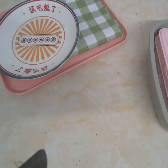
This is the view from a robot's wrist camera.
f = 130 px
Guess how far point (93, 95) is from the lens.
28.3 centimetres.
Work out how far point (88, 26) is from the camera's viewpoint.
32.2 centimetres.
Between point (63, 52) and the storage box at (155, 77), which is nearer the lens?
The storage box at (155, 77).
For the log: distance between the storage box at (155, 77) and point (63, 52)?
19.3 centimetres.
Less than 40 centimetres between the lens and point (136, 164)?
Yes.
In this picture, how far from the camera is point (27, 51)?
30.9 centimetres.
